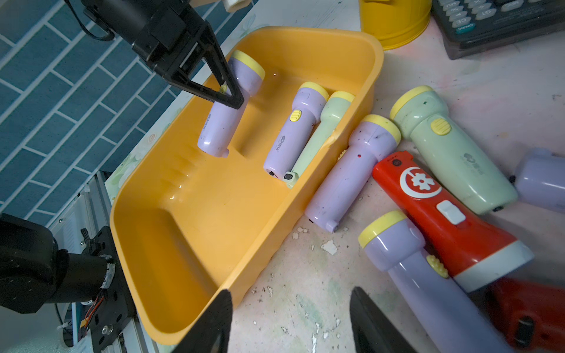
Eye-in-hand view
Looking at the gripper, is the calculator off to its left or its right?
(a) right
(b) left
(a)
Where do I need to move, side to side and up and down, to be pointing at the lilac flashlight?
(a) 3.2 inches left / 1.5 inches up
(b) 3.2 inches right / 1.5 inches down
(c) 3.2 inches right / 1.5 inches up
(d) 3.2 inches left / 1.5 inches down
(a)
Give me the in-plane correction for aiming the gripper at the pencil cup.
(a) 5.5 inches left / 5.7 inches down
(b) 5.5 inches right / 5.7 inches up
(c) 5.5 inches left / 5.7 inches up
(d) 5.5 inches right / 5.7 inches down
(b)
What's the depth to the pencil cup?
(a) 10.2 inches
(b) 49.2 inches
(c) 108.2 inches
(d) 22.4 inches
(a)
